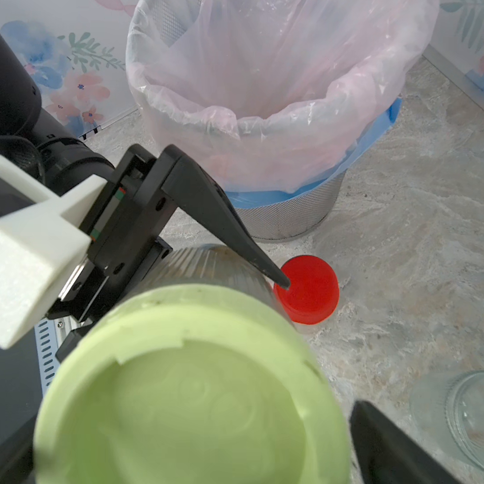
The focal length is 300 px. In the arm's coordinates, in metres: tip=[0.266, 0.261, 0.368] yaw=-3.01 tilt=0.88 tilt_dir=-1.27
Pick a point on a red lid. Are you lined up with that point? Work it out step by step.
Red lid: at (308, 288)
Going straight down, the gripper lands at: (267, 388)
Offset right in the image ≈ 0.057 m
Offset up in the image ≈ 0.097 m
Image right, in the arm's axes = (cos(yaw), sin(yaw)) = (cos(-3.01), sin(-3.01)) = (-0.991, -0.131)
Image up, in the arm's axes = (-sin(yaw), cos(yaw)) = (0.131, -0.991)
Move = offset right * image right + offset up * image up = 0.057 * (-0.991, -0.131) + 0.097 * (0.131, -0.991) = (-0.044, -0.104) m
Target = tip + move = (0.266, 0.261) + (-0.044, -0.104) = (0.222, 0.157) m
Distance to move = sqrt((-0.044)^2 + (-0.104)^2) = 0.113 m
Lined up (within 0.02 m)? 0.113 >= 0.02, so no
